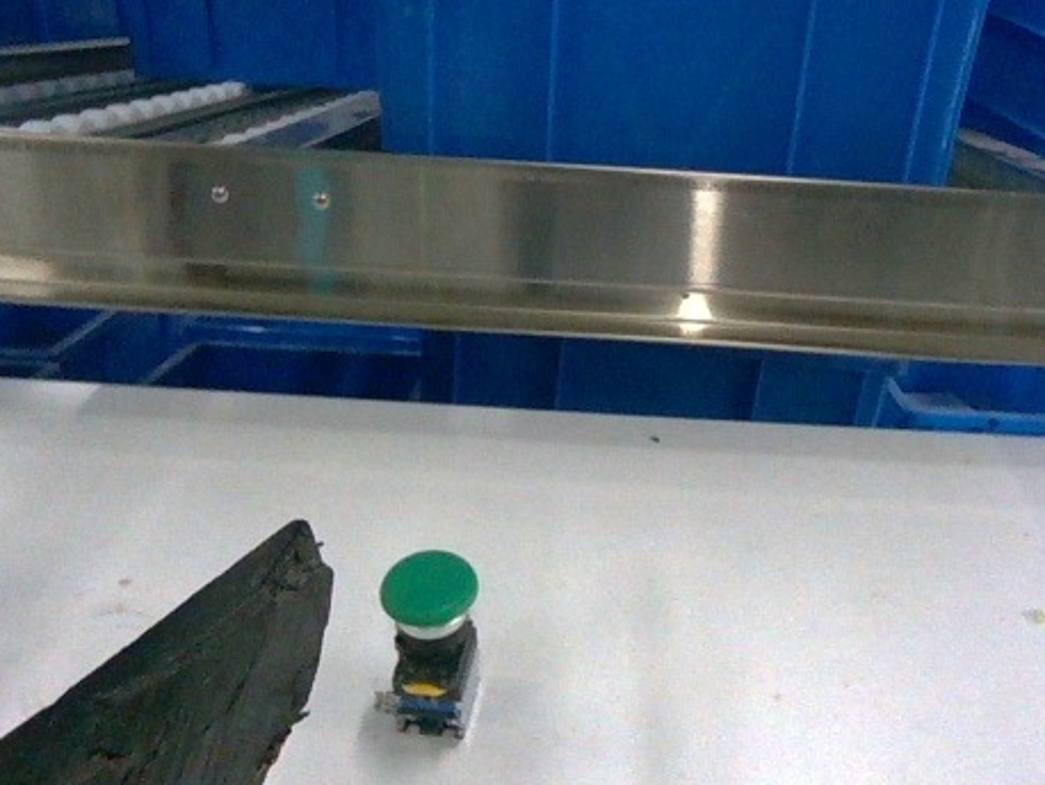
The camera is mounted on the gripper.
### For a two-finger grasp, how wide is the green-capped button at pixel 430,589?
About 3.7 cm

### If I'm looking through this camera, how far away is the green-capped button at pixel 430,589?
About 35.6 cm

